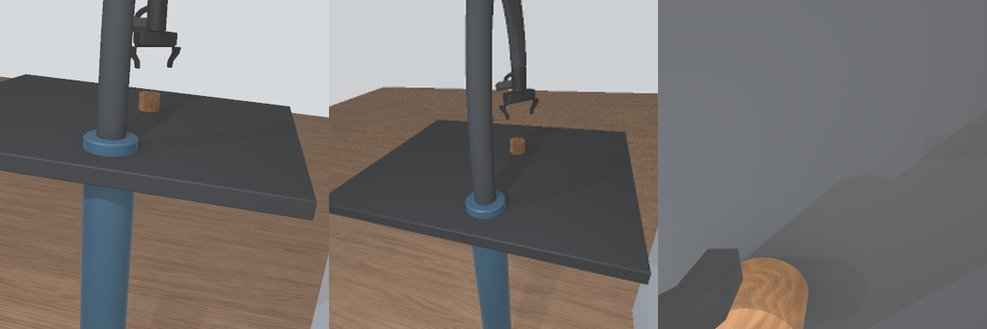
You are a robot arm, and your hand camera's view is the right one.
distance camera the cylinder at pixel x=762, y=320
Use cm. 16.7 cm.
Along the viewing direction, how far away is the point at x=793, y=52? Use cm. 15.4 cm.
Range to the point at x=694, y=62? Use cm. 15.9 cm.
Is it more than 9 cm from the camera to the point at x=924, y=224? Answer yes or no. Yes.
